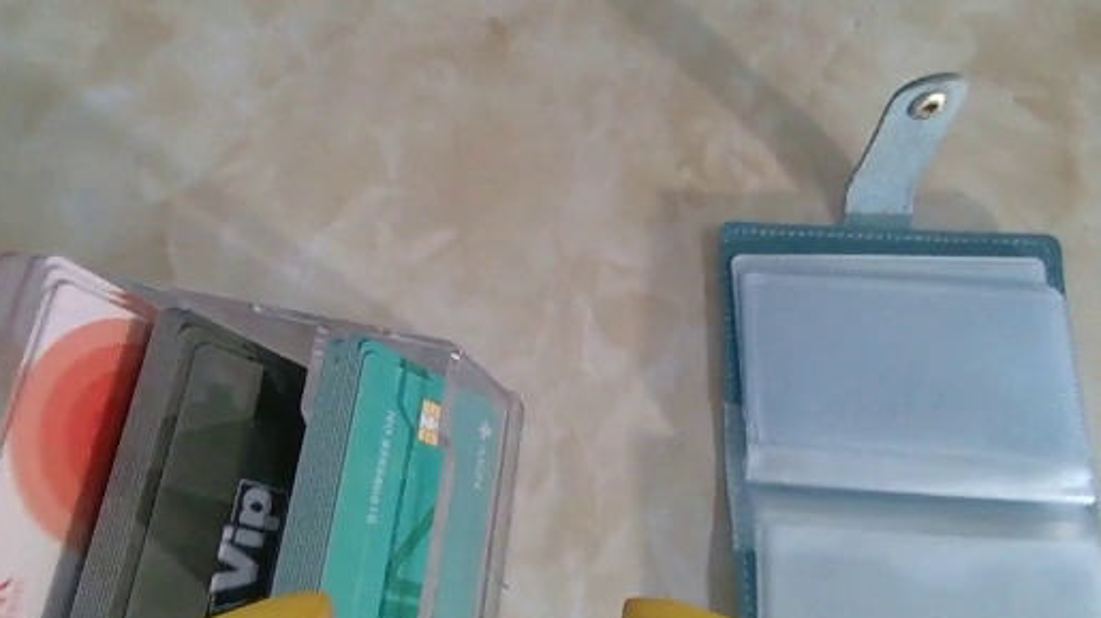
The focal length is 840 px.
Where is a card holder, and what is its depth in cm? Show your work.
Location: (909, 458)
Opposite edges: (729, 501), (1086, 434)
Size in pixels = √((1086 − 729)² + (501 − 434)²) = 363 px
Real size ≈ 10.3 cm
Depth = focal length × real size ÷ size in pixels = 840 × 10.3 ÷ 363 = 23.8 cm
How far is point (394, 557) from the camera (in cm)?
19.6
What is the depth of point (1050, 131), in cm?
27.9
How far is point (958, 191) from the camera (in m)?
0.272
